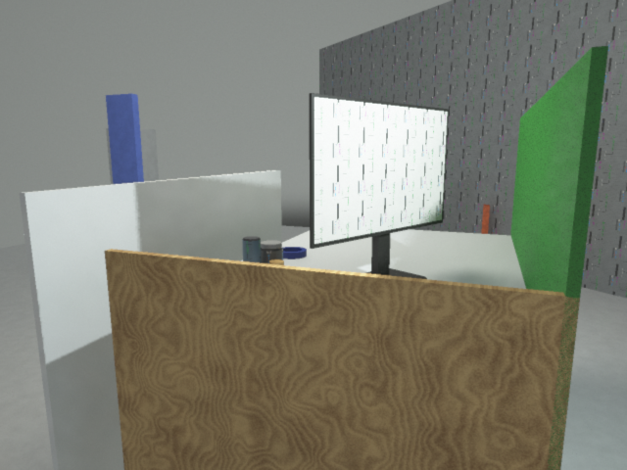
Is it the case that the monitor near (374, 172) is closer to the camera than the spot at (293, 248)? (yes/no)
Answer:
yes
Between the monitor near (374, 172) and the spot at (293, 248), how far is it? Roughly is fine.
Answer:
2 ft
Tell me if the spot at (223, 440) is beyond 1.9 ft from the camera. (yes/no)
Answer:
yes
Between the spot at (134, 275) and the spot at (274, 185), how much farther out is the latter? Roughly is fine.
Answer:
4 ft
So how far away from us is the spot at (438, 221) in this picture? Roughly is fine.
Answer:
5 ft
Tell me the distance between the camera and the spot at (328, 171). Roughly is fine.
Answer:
4 ft
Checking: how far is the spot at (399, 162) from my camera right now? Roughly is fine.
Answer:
4 ft
